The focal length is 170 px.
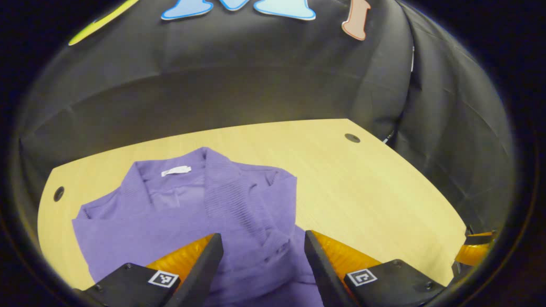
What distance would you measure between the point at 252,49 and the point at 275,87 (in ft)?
0.484

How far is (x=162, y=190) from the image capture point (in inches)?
9.06

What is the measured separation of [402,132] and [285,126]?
0.572 m

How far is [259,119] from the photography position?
51.1 centimetres

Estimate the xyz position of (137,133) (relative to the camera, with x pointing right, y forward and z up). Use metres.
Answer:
(-0.379, 0.361, 0.075)

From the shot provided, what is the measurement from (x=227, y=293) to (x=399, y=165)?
1.797ft

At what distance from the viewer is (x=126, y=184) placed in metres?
0.213

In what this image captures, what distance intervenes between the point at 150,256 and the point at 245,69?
19.08 inches

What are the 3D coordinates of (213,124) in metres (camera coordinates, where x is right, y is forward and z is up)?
(-0.170, 0.460, 0.099)

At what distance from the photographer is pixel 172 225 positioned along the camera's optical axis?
0.561ft

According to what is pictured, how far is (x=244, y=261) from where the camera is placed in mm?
148

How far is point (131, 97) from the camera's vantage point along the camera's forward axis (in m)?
0.295

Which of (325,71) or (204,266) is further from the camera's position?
(325,71)

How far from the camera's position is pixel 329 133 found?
1.701 ft

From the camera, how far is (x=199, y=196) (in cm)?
22.2

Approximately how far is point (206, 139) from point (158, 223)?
0.278m

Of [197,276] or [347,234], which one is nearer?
[197,276]

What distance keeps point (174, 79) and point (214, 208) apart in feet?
1.188

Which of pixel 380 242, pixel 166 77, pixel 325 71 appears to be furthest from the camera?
pixel 325 71

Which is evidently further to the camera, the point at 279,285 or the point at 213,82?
the point at 213,82

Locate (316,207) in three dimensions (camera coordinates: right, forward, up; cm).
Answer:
(7.4, 26.1, -10.2)

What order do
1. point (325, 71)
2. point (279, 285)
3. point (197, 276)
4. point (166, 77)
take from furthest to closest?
1. point (325, 71)
2. point (166, 77)
3. point (279, 285)
4. point (197, 276)

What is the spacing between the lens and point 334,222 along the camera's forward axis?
23.7 centimetres
